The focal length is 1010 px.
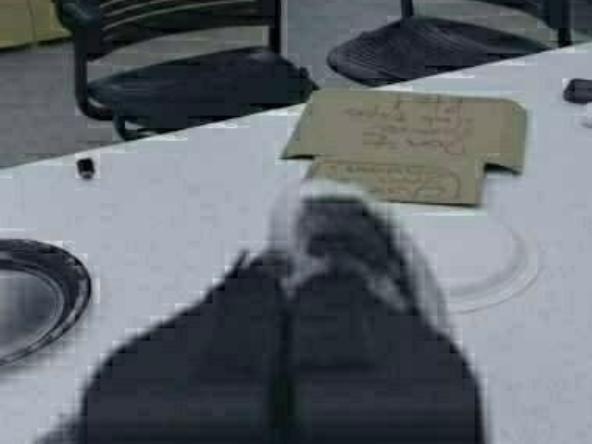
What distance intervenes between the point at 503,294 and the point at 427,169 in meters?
0.225

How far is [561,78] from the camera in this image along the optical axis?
1271 mm

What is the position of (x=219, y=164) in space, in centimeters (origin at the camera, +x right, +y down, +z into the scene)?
(-8.4, -6.3, 109.8)

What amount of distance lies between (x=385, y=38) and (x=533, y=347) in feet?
4.980

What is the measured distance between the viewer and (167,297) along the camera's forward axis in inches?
34.24

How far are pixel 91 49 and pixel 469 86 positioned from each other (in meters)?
1.004

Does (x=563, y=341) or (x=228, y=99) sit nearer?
(x=563, y=341)

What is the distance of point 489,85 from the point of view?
4.128ft

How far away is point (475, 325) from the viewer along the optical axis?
0.811 metres

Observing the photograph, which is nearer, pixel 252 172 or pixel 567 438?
pixel 567 438

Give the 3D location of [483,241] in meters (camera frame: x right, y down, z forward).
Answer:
(0.173, 0.018, 0.920)

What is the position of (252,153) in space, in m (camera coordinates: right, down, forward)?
(-0.049, -0.076, 1.116)

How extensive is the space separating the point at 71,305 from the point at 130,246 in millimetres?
116

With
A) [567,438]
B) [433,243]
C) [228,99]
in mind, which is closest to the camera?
[567,438]

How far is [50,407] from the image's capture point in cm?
74.9

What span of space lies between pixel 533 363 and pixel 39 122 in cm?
271.5

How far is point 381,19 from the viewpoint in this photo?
153.75 inches

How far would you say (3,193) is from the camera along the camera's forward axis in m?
1.060

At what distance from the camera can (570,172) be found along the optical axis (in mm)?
1045

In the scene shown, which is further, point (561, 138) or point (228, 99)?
point (228, 99)

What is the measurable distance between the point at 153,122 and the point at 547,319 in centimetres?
127.7

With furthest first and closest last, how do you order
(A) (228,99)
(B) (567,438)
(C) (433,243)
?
(A) (228,99) → (C) (433,243) → (B) (567,438)

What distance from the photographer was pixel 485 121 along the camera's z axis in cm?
113.4
